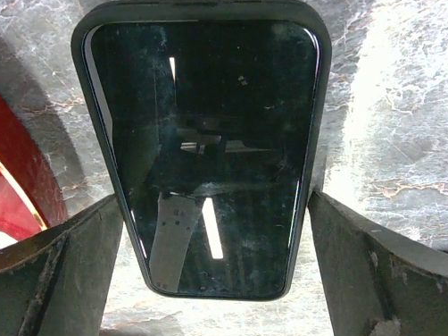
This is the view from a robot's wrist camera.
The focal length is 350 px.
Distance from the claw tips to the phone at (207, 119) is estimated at 4.8 cm.
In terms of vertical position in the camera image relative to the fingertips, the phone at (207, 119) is further up.
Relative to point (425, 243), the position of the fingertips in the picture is higher.
